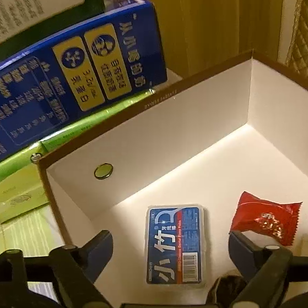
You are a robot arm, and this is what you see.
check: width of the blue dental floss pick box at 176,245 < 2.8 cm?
No.
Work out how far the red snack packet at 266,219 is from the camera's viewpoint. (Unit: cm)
~23.4 cm.
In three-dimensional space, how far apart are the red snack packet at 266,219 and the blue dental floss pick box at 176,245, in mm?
~90 mm.
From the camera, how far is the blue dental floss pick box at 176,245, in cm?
~22.7 cm.
